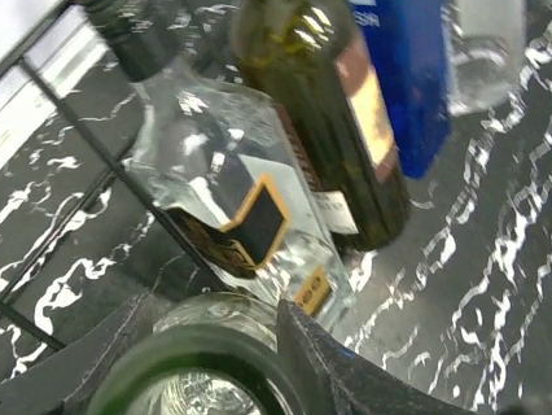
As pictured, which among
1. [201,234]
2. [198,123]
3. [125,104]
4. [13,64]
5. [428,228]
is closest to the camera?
[13,64]

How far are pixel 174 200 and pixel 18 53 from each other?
0.10 metres

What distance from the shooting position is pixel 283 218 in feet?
0.93

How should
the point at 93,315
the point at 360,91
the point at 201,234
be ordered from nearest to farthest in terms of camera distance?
the point at 201,234 → the point at 360,91 → the point at 93,315

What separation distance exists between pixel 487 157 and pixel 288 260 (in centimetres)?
29.2

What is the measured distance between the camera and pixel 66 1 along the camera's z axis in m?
0.21

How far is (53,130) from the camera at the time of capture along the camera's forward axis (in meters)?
0.40

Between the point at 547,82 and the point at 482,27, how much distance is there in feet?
0.47

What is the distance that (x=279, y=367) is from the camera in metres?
0.09

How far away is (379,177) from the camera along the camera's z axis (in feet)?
1.15

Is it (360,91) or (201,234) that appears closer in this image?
(201,234)

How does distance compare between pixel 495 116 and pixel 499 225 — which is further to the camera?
pixel 495 116

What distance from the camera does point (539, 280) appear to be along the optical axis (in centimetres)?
47.8

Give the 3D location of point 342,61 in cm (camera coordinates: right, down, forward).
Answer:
(3.6, -7.9, 28.9)

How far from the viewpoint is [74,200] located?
39.2 cm

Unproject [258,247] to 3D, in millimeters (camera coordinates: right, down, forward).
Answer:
(-10, 22, 276)

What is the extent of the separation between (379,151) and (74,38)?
30.4cm

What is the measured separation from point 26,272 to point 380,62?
0.30 meters

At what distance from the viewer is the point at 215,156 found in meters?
0.25

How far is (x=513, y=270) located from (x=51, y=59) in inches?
18.04

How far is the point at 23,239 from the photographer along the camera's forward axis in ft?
1.22

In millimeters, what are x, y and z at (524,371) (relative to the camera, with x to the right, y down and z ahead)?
(212, 141, 446)
